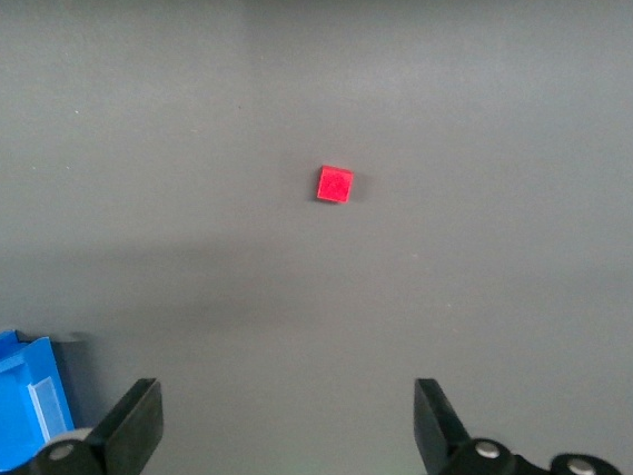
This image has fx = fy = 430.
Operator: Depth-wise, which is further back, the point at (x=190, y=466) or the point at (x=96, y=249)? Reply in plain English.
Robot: The point at (x=190, y=466) is farther.
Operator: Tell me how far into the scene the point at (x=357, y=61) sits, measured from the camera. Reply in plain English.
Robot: It's roughly 503 millimetres from the lens.
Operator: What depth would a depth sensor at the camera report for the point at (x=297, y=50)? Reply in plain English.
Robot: I'd say 499 millimetres.
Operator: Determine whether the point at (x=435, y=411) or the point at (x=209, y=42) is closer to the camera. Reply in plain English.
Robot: The nearer one is the point at (x=435, y=411).
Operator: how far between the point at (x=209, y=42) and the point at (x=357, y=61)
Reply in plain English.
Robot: 173 millimetres
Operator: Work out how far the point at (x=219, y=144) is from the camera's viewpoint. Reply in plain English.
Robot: About 524 millimetres from the camera.
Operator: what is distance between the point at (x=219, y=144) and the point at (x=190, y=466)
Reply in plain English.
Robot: 484 millimetres
